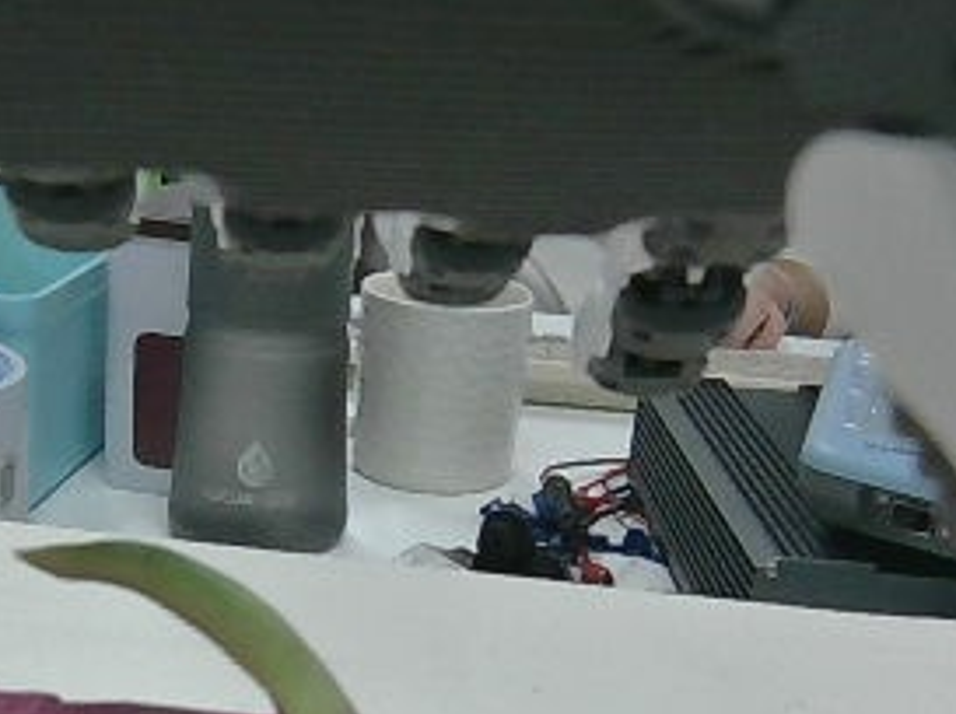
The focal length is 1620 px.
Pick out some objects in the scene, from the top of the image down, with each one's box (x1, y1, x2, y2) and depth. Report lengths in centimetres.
- gray water bottle: [168, 206, 354, 550]; 69.1 cm
- white textured cup: [354, 273, 532, 494]; 77.7 cm

